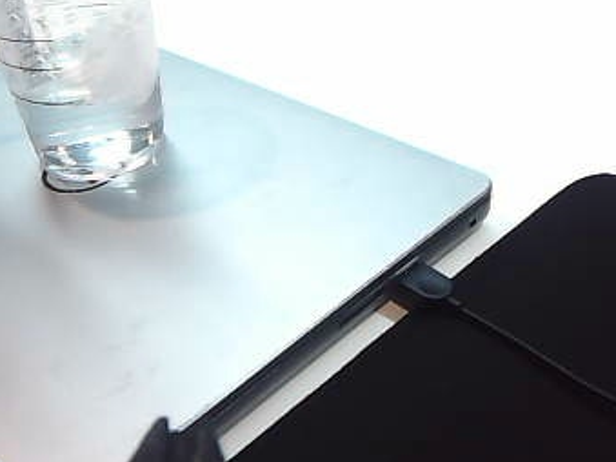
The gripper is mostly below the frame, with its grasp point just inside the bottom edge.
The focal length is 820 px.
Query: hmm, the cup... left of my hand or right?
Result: left
